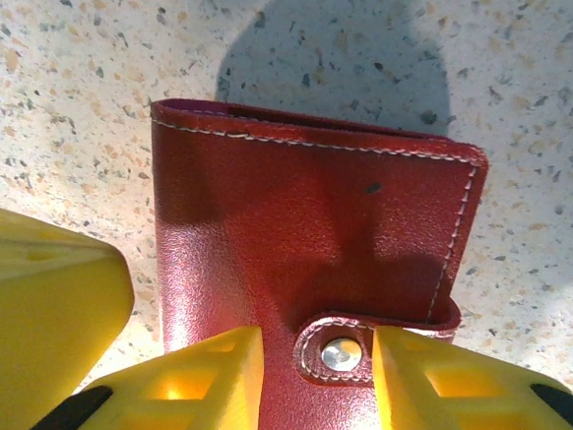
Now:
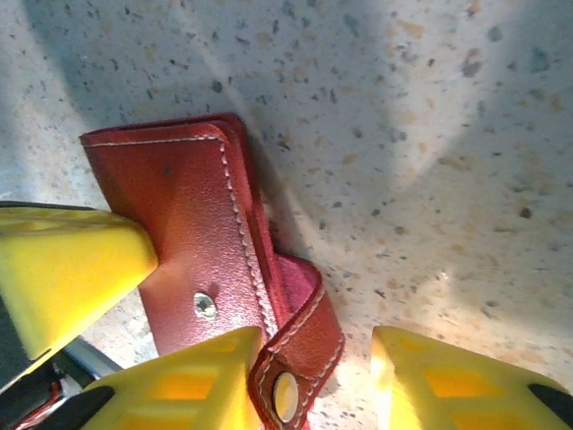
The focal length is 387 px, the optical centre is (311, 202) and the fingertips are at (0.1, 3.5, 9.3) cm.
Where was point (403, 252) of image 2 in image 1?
[537, 303]
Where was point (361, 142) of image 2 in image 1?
[558, 218]
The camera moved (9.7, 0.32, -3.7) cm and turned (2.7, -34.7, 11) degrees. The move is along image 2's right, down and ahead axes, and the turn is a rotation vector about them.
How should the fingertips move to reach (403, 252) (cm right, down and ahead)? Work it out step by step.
Same point in image 1: (537, 303)
Lens distortion: small
Corrected for the turn = (537, 303) rotated by (-2.7, 34.7, -11) degrees = (1207, 310)
Shift in x = 1207 - 403 = 804 px
Pixels from centre = 1207 - 311 = 896 px
Depth = (focal length * move right - pixels from centre * move ahead) / shift = (387 * 9.7 - 896 * (-3.7)) / 804 = (3753.9 - (-3315.2)) / 804 = 7069.1 / 804 = 8.8 cm
Right of the camera = (x - centre x) * depth / focal length = (403 - 311) * 8.8 / 387 = 2.1 cm
Down from the camera = (y - centre y) * depth / focal length = (252 - 202) * 8.8 / 387 = 1.1 cm
Offset = (right, down, depth) - fingertips = (2.1, 1.1, 8.8) - (0.1, 3.5, 9.3) = (2.0, -2.4, -0.5) cm
Would closing now pinch that exact spot? no
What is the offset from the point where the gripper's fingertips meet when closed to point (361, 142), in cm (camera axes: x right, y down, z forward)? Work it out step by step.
Same point in image 1: (558, 218)
Lens distortion: small
Corrected for the turn = (558, 218) rotated by (-2.7, 34.7, -11) degrees = (1230, 122)
Shift in x = 1230 - 361 = 869 px
Pixels from centre = 1230 - 311 = 919 px
Depth = (focal length * move right - pixels from centre * move ahead) / shift = (387 * 9.7 - 919 * (-3.7)) / 869 = (3753.9 - (-3400.3)) / 869 = 7154.2 / 869 = 8.2 cm
Right of the camera = (x - centre x) * depth / focal length = (361 - 311) * 8.2 / 387 = 1.1 cm
Down from the camera = (y - centre y) * depth / focal length = (142 - 202) * 8.2 / 387 = -1.3 cm
Offset = (right, down, depth) - fingertips = (1.1, -1.3, 8.2) - (0.1, 3.5, 9.3) = (1.0, -4.8, -1.1) cm
Would closing now pinch that exact spot? no
